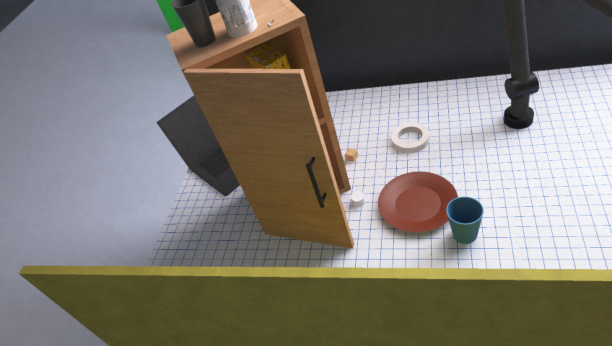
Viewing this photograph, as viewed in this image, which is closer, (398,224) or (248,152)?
(248,152)

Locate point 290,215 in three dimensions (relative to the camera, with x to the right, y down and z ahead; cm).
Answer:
(-4.1, 11.0, 124.7)

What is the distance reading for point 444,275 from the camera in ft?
2.512

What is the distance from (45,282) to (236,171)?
478mm

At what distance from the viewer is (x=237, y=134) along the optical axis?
1.068 meters

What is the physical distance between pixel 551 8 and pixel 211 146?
1177 mm

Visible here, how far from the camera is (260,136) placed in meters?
1.045

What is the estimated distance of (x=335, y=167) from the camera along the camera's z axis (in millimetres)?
1382

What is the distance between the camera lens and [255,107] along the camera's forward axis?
0.981 meters

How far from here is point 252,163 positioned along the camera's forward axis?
44.57 inches

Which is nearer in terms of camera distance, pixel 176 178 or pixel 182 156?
pixel 182 156

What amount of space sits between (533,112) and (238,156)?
0.883m

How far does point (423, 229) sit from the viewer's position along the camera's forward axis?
1237 mm

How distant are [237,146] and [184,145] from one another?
1.879ft

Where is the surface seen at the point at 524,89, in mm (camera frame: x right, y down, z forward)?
(603, -232, 1319)

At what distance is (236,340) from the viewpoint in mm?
1090

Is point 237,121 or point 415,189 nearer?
point 237,121
